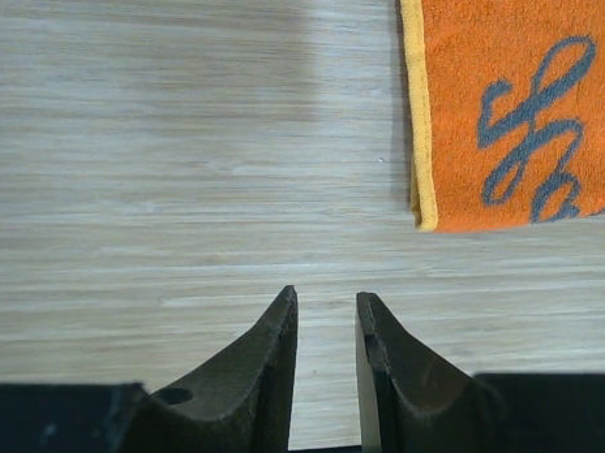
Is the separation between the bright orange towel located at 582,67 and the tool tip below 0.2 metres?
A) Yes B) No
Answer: A
